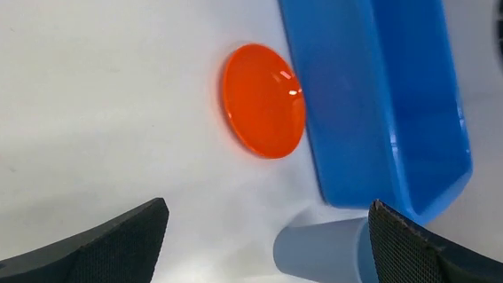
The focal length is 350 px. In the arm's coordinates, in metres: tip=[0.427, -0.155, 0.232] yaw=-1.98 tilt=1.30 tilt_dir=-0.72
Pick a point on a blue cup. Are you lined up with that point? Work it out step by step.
Blue cup: at (329, 254)
Spot straight below the gripper: (83, 232)
Gap right in the picture: about 0.224 m
Gap up in the picture: about -0.011 m
Picture right, in the arm's axes = (cos(yaw), sin(yaw)) = (cos(-1.98), sin(-1.98)) = (-0.398, -0.917)
Picture up, in the arm's axes = (-sin(yaw), cos(yaw)) = (0.917, -0.398)
Move = gap right * picture right + gap up * picture up = 0.224 * (-0.398, -0.917) + (-0.011) * (0.917, -0.398) = (-0.099, -0.201) m
Goal = tip + move = (0.427, -0.155) + (-0.099, -0.201) = (0.328, -0.356) m
Distance to move = sqrt((-0.099)^2 + (-0.201)^2) = 0.224 m
Lined up (within 0.02 m)? 0.224 >= 0.02, so no
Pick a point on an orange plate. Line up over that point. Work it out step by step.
Orange plate: at (263, 97)
Spot straight below the gripper: (83, 232)
Gap right in the picture: about 0.189 m
Gap up in the picture: about 0.192 m
Picture right, in the arm's axes = (cos(yaw), sin(yaw)) = (cos(-1.98), sin(-1.98)) = (-0.398, -0.917)
Picture up, in the arm's axes = (-sin(yaw), cos(yaw)) = (0.917, -0.398)
Move = gap right * picture right + gap up * picture up = 0.189 * (-0.398, -0.917) + 0.192 * (0.917, -0.398) = (0.101, -0.250) m
Goal = tip + move = (0.427, -0.155) + (0.101, -0.250) = (0.528, -0.405) m
Distance to move = sqrt(0.101^2 + (-0.250)^2) = 0.270 m
Lined up before moving (within 0.02 m)? 0.270 >= 0.02, so no
